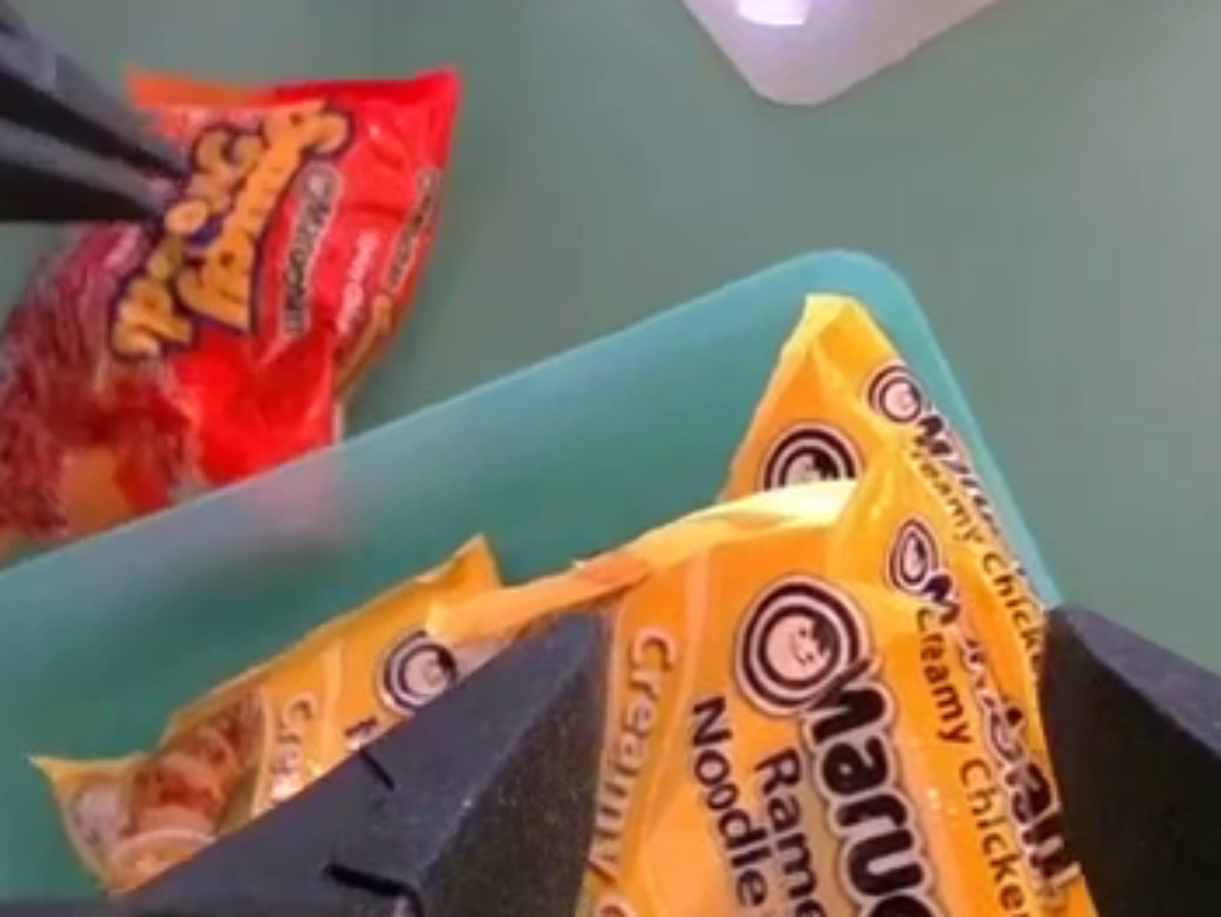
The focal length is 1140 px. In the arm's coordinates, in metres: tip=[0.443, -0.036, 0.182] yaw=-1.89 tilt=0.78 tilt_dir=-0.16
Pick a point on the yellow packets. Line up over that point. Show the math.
Yellow packets: pixel (821, 733)
Going straight down, the gripper lands at: (881, 806)
Gap right in the image ≈ -0.009 m
Gap up in the image ≈ 0.013 m
Image right, in the arm's axes = (cos(yaw), sin(yaw)) = (cos(-1.89), sin(-1.89)) = (-0.314, -0.949)
Image up, in the arm's axes = (-sin(yaw), cos(yaw)) = (0.949, -0.314)
Move = gap right × image right + gap up × image up = -0.009 × (-0.314, -0.949) + 0.013 × (0.949, -0.314) = (0.015, 0.004) m
Target = tip + move = (0.443, -0.036) + (0.015, 0.004) = (0.458, -0.032) m
Distance to move = √(0.015² + 0.004²) = 0.016 m
Lined up to begin with (within 0.02 m)? 0.016 < 0.02, so yes
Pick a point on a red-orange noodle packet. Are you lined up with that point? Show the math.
Red-orange noodle packet: pixel (211, 245)
Going straight down, the gripper lands at: (881, 806)
Gap right in the image ≈ -0.174 m
Gap up in the image ≈ 0.153 m
Image right, in the arm's axes = (cos(yaw), sin(yaw)) = (cos(-1.89), sin(-1.89)) = (-0.314, -0.949)
Image up, in the arm's axes = (-sin(yaw), cos(yaw)) = (0.949, -0.314)
Move = gap right × image right + gap up × image up = -0.174 × (-0.314, -0.949) + 0.153 × (0.949, -0.314) = (0.200, 0.117) m
Target = tip + move = (0.443, -0.036) + (0.200, 0.117) = (0.643, 0.081) m
Distance to move = √(0.200² + 0.117²) = 0.232 m
Lined up (within 0.02 m)? 0.232 ≥ 0.02, so no
